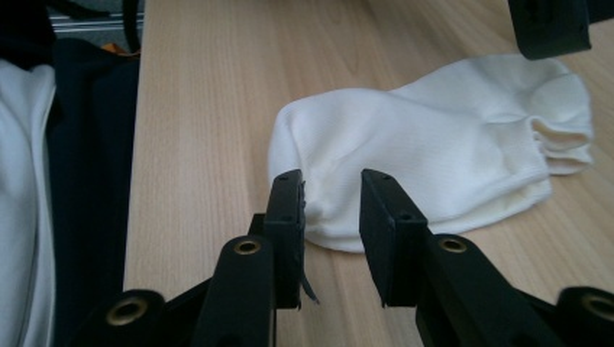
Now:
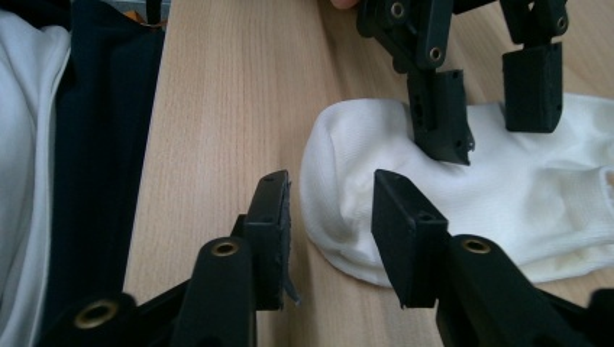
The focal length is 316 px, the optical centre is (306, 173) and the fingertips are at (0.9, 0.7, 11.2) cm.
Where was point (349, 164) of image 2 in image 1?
[311, 156]
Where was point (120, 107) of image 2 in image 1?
[106, 132]
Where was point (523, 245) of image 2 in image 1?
[472, 193]
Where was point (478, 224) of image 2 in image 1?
[433, 182]
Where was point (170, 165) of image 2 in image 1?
[155, 173]
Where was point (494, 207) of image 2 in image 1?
[445, 164]
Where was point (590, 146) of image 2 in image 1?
[518, 98]
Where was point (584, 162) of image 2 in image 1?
[515, 113]
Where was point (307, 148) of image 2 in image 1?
[271, 145]
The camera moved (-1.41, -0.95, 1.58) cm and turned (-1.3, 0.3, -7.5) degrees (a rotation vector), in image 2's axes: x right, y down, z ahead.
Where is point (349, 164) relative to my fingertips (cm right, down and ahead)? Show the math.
Match in image 1: (311, 156)
Lens distortion: small
With the camera's turn undone = (311, 156) rotated by (1.3, -0.3, 7.5) degrees = (312, 150)
Parallax in x = 312 - 349 = -37 px
Pixels from centre = 312 - 306 = 6 px
Depth = (focal length * move right - pixels from centre * move ahead) / parallax = (316 * (-1.41) - 6 * 1.58) / (-37) = (-445.56 - 9.48) / (-37) = -455.04 / (-37) = 12.3 cm
Right of the camera = (x - centre x) * depth / focal length = (349 - 306) * 12.3 / 316 = 1.7 cm
Down from the camera = (y - centre y) * depth / focal length = (164 - 173) * 12.3 / 316 = -0.4 cm
From the fingertips = (right, down, depth) - fingertips = (1.7, -0.4, 12.3) - (0.9, 0.7, 11.2) = (0.8, -1.1, 1.1) cm
Between the fingers? maybe
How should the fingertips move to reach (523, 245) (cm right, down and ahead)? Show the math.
Match in image 1: (472, 193)
Lens distortion: small
With the camera's turn undone = (472, 193) rotated by (1.3, -0.3, 7.5) degrees = (466, 207)
Parallax in x = 466 - 523 = -57 px
Pixels from centre = 466 - 306 = 160 px
Depth = (focal length * move right - pixels from centre * move ahead) / parallax = (316 * (-1.41) - 160 * 1.58) / (-57) = (-445.56 - 252.8) / (-57) = -698.36 / (-57) = 12.3 cm
Right of the camera = (x - centre x) * depth / focal length = (523 - 306) * 12.3 / 316 = 8.4 cm
Down from the camera = (y - centre y) * depth / focal length = (245 - 173) * 12.3 / 316 = 2.8 cm
From the fingertips = (right, down, depth) - fingertips = (8.4, 2.8, 12.3) - (0.9, 0.7, 11.2) = (7.5, 2.1, 1.1) cm
Between the fingers? no
